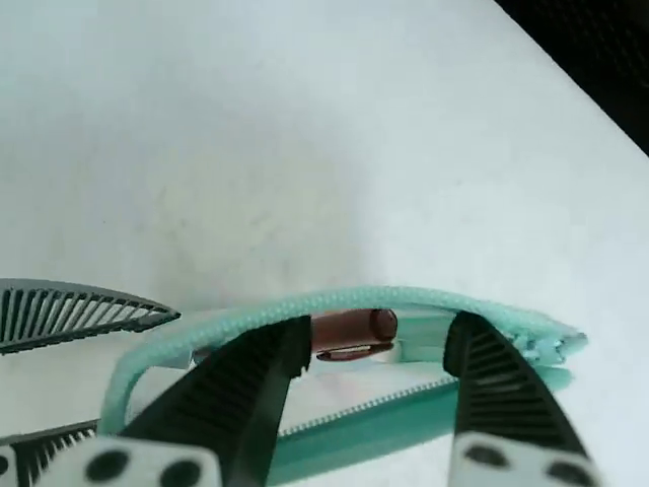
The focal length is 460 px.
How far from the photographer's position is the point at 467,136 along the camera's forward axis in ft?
1.068

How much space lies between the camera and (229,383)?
9.8 cm

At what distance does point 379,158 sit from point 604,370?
0.728 feet

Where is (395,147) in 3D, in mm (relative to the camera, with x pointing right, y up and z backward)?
(41, 66, -314)

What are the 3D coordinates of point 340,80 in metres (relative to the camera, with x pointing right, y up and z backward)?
(0.002, 0.111, -0.310)

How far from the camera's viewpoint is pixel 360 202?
1.000 ft

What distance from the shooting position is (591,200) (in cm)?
34.1

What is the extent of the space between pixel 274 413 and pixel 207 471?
0.114ft

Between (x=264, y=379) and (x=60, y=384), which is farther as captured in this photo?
(x=60, y=384)

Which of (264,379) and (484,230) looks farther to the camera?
(484,230)

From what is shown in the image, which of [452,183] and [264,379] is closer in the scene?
[264,379]

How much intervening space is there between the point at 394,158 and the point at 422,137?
2.6 centimetres

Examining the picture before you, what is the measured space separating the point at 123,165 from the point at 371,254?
0.163 meters

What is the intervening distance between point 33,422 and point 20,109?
0.180 m

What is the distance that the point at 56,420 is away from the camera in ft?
0.838

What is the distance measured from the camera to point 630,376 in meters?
0.333

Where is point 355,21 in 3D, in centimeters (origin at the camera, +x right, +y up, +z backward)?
(1.3, 15.3, -31.6)

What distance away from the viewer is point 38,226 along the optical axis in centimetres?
26.4

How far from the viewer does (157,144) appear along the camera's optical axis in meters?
0.282

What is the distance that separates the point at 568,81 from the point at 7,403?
426 millimetres

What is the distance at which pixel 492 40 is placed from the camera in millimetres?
337
